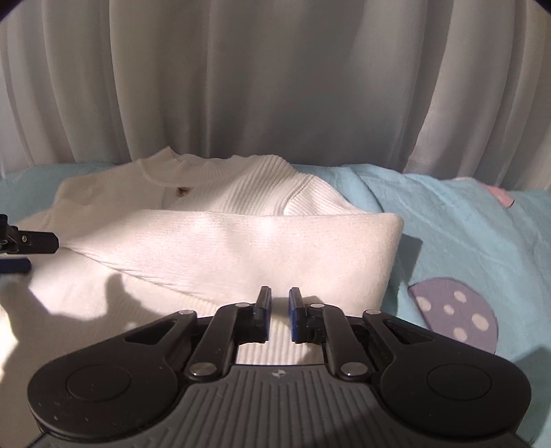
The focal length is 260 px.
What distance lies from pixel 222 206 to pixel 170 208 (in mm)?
63

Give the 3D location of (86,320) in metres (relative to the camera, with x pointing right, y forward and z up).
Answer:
(-0.155, 0.154, -0.069)

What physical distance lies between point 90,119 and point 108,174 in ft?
0.578

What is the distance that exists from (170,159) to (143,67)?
164 millimetres

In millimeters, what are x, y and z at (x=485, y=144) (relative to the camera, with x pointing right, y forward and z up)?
(374, 333, 164)

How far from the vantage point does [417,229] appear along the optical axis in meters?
0.242

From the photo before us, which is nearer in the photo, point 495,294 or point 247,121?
point 495,294

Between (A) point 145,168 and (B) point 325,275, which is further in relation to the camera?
(A) point 145,168

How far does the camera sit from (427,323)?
6.42 inches

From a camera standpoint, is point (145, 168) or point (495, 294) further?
point (145, 168)

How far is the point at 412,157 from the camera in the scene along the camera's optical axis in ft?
1.303

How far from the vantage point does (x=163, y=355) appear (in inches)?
2.28

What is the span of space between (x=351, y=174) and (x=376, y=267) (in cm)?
16.1

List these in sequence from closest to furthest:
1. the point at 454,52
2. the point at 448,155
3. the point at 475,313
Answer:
the point at 475,313
the point at 454,52
the point at 448,155

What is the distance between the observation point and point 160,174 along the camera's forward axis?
0.998 feet

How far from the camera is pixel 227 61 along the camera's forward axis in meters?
0.306

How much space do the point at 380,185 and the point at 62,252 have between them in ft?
1.233

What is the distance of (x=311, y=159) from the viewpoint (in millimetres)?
429

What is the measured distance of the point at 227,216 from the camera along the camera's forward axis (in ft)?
0.724

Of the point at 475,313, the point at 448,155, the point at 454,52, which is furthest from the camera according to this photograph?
the point at 448,155

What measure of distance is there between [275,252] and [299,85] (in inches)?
10.93

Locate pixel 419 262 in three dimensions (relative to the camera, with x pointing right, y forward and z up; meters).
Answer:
(0.128, 0.210, -0.025)

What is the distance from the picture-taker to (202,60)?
30.8cm
